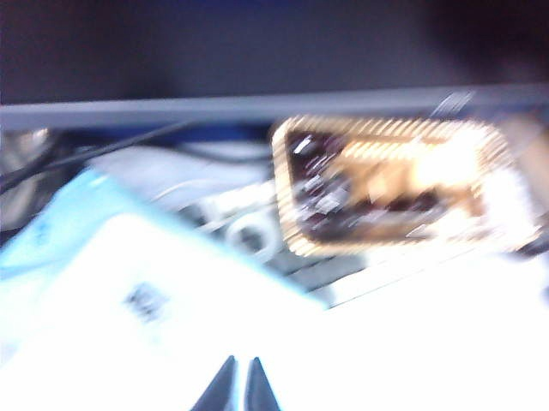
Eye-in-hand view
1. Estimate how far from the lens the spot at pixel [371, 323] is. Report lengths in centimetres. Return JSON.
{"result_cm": 35.1}
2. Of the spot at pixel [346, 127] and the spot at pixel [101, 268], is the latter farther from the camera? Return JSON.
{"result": false}
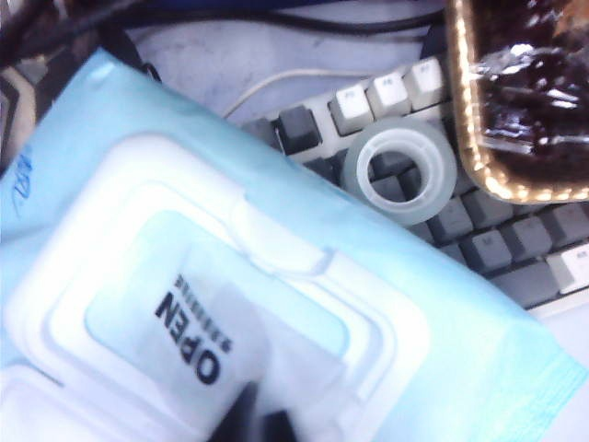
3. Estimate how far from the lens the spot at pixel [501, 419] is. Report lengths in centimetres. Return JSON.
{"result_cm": 14.1}
